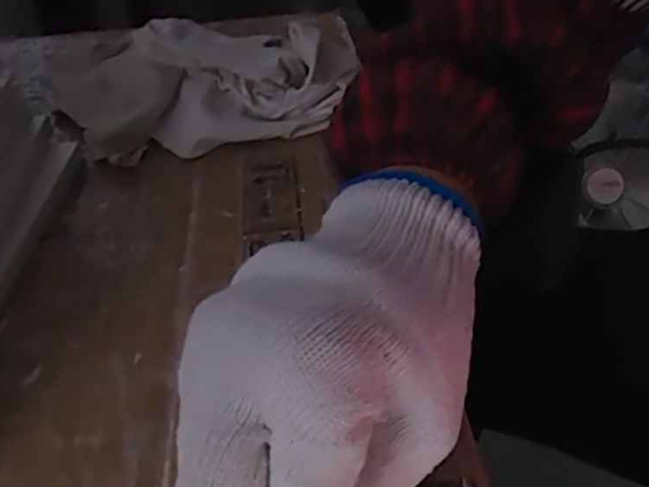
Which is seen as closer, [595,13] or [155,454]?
[155,454]

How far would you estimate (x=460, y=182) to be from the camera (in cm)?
23.8

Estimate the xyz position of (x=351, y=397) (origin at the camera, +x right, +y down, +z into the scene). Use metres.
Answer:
(0.007, 0.039, 0.170)

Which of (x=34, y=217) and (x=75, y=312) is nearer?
(x=75, y=312)

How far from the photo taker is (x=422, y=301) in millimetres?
198

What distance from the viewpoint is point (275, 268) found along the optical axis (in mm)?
206

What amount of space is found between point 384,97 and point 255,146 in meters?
0.186

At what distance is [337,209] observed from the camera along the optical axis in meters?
0.244

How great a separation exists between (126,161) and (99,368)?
168 mm

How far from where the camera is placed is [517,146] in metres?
0.242

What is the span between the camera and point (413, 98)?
0.807 feet

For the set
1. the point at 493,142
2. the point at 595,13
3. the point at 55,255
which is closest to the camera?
the point at 493,142

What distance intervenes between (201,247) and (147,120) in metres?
0.124

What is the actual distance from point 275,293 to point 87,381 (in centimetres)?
13.4

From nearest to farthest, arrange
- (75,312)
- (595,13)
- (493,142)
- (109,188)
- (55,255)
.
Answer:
(493,142)
(595,13)
(75,312)
(55,255)
(109,188)

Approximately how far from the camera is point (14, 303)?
0.330 m

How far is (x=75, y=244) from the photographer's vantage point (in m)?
0.368

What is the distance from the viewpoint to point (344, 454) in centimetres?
17.1

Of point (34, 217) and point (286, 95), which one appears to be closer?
point (34, 217)

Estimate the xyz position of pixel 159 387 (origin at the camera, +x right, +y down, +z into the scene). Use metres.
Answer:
(-0.071, 0.061, 0.282)

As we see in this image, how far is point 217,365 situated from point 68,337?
0.496 ft

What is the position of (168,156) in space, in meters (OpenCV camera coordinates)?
(-0.099, -0.055, 0.423)

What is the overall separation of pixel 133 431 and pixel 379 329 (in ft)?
0.444
